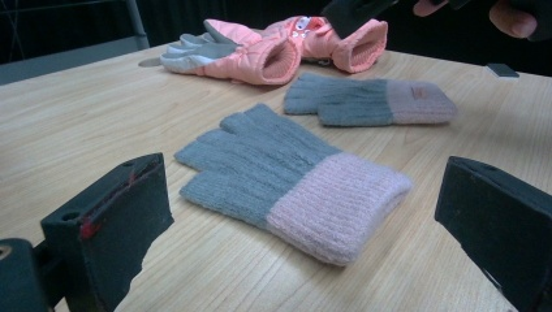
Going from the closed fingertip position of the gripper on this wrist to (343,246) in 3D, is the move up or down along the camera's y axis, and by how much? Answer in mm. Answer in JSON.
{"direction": "down", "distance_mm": 35}

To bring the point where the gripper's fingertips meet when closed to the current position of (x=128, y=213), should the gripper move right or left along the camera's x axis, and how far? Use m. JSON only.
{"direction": "left", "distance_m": 0.049}

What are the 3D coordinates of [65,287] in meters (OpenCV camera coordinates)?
(-0.047, 0.030, 0.063)

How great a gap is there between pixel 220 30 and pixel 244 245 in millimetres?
324

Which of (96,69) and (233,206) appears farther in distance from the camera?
(96,69)

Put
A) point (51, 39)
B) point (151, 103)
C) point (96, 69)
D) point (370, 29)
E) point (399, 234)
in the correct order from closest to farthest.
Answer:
point (399, 234), point (151, 103), point (370, 29), point (96, 69), point (51, 39)

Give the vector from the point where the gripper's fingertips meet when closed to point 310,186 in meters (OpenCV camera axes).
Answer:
(0.011, 0.011, 0.056)

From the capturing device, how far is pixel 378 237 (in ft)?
0.515

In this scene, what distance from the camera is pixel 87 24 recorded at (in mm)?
1359

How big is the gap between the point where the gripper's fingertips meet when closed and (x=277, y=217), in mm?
51

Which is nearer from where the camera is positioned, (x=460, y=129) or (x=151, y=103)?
(x=460, y=129)

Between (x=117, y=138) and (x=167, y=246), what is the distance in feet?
0.476

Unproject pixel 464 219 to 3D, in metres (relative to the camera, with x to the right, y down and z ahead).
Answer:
(0.052, 0.017, 0.077)

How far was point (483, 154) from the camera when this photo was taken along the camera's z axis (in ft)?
0.708

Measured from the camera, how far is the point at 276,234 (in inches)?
6.18

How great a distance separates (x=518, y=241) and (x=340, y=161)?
0.123 metres

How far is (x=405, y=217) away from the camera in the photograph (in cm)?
16.8

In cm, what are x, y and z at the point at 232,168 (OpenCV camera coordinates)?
(-3.0, 0.8, 19.7)

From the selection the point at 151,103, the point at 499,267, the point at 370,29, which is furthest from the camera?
the point at 370,29

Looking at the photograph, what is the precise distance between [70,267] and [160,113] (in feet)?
0.830

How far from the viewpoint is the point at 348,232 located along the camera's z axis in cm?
13.8

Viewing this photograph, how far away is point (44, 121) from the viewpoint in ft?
0.947

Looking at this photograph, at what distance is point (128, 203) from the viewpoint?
0.075 meters

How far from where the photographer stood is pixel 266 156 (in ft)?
0.670

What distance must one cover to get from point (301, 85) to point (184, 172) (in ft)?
0.559

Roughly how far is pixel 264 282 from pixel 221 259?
27 mm
